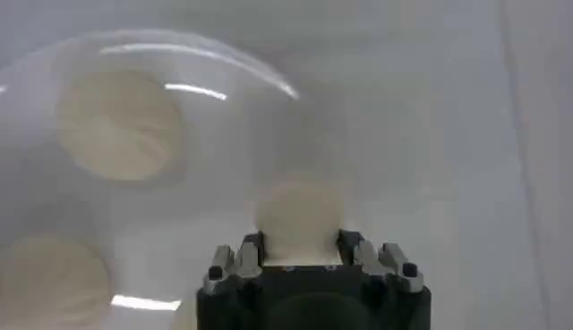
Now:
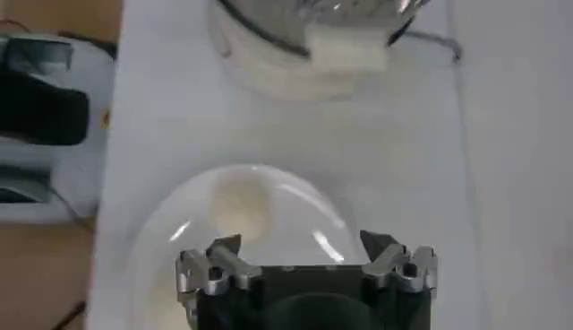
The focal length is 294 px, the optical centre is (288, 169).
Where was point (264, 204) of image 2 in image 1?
[169, 107]
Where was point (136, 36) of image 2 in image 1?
out of view
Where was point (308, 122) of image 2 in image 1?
out of view
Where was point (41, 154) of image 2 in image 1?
out of view
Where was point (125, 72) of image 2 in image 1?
out of view
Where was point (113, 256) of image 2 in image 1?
out of view
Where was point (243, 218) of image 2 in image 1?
[135, 138]
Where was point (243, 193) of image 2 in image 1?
[121, 91]
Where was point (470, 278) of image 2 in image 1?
[512, 175]
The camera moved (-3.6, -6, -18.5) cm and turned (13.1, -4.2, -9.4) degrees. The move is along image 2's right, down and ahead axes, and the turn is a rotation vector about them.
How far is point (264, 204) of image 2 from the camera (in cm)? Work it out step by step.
Same point in image 1: (169, 107)
Lens distortion: small
With the camera's turn undone = (169, 107) rotated by (-13.1, 4.2, 9.4) degrees = (202, 160)
Disparity in x = 202 - 264 = -62 px
Pixels from centre = 202 - 288 = -86 px
Depth = (focal length * move right - pixels from centre * move ahead) / disparity = (294 * (-3.6) - (-86) * (-18.5)) / (-62) = (-1058.4 - 1591) / (-62) = -2649.4 / (-62) = 42.7 cm
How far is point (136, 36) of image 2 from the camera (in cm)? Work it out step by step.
Same point in image 1: out of view, so can't triangulate
Estimated depth ~ 45.2 cm
